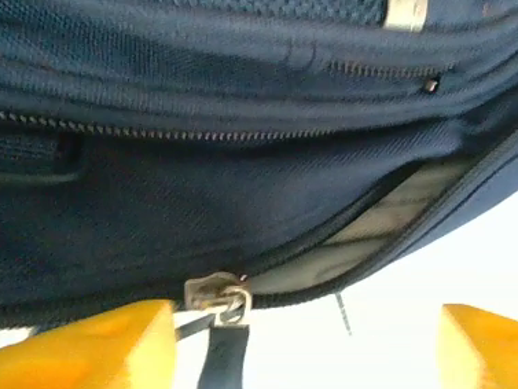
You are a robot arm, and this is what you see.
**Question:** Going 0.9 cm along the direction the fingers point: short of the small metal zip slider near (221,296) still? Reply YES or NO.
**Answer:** YES

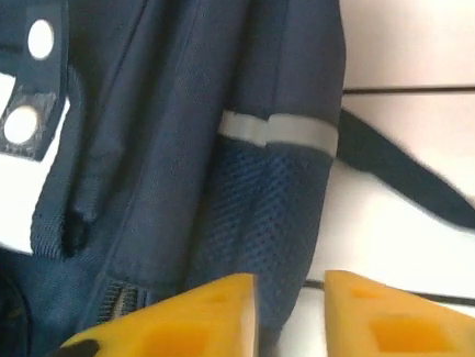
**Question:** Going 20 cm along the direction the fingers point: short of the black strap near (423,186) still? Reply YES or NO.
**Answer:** NO

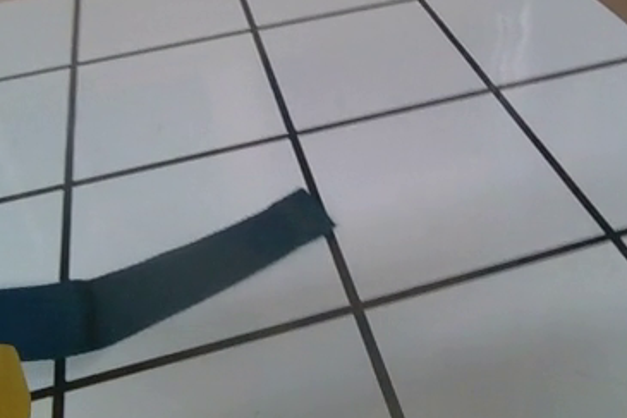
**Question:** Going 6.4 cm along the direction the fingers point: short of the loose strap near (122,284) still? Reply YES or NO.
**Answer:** YES

